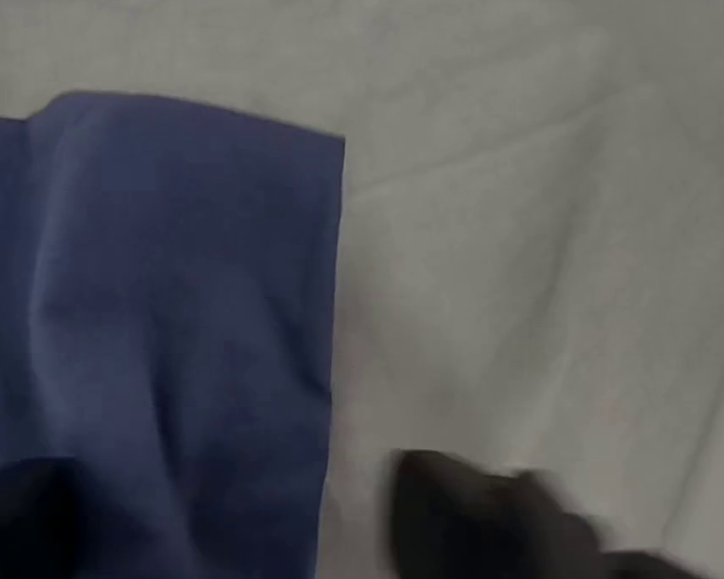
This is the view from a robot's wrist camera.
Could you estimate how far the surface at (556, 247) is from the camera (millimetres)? approx. 160 mm
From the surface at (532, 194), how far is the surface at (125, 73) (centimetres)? approx. 16.2 cm
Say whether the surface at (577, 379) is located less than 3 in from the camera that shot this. no
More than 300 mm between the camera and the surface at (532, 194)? no
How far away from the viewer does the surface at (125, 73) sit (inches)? approx. 6.3 in
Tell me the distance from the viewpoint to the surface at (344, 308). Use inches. approx. 5.4 in
